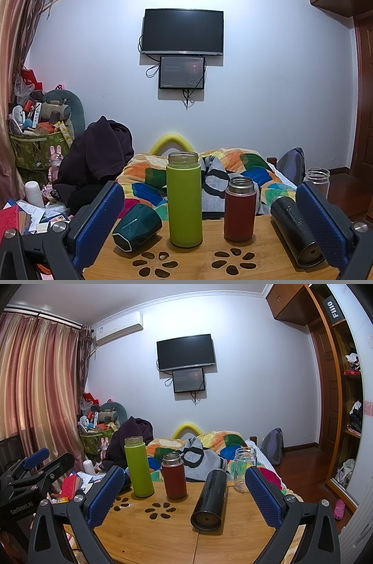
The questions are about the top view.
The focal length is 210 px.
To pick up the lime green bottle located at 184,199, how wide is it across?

Around 6.1 cm

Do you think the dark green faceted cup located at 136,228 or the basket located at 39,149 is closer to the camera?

The dark green faceted cup

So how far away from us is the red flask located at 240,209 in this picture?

Around 35.4 cm

